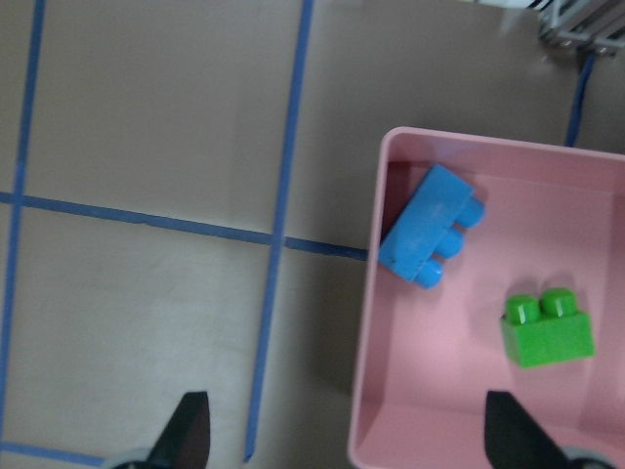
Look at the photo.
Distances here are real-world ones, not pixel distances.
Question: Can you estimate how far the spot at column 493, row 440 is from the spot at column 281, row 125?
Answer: ~0.334 meters

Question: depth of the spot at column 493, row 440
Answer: ~0.139 meters

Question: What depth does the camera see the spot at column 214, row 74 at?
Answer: ~0.417 meters

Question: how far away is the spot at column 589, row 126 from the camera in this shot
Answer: ~0.410 meters

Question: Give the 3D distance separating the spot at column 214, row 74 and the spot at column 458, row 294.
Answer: ~0.302 meters

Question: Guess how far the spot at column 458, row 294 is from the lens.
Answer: ~0.417 meters

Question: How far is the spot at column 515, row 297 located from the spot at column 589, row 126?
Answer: ~0.170 meters

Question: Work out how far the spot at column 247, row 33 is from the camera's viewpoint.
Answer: ~0.414 meters

